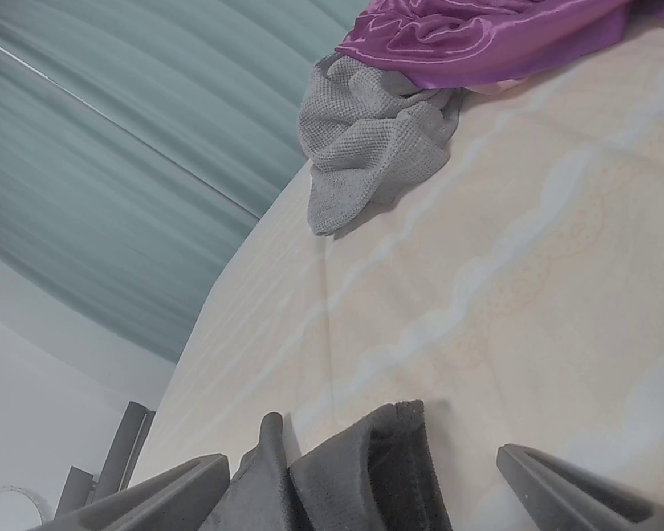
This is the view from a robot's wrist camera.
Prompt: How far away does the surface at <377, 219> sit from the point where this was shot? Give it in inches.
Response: Roughly 8.7 inches.

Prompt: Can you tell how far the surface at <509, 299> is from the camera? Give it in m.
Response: It's 0.090 meters away.

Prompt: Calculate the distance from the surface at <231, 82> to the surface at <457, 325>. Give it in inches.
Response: I get 61.9 inches.

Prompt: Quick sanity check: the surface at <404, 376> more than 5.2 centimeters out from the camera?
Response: Yep

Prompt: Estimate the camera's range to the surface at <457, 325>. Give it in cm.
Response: I'd estimate 10.3 centimeters.

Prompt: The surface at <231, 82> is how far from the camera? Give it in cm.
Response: Close to 128.5 centimeters.

